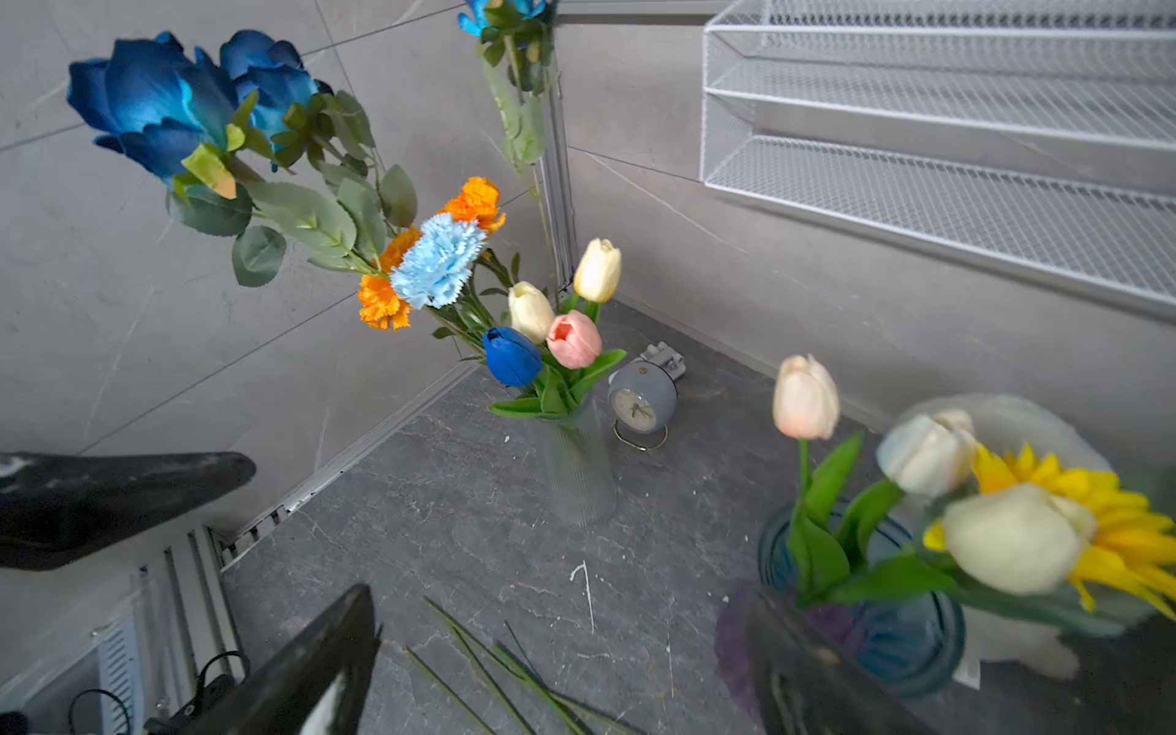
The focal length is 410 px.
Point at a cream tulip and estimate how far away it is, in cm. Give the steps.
Location: (806, 407)
Edge pixels: (806, 358), (806, 439)
Apparent size = 439 − 358 = 81 px
Actual size ≈ 4.3 cm
Depth = focal length × actual size ÷ apparent size = 410 × 4.3 ÷ 81 = 21.8 cm
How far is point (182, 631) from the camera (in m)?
0.48
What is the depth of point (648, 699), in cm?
38.7
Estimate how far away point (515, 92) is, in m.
0.31
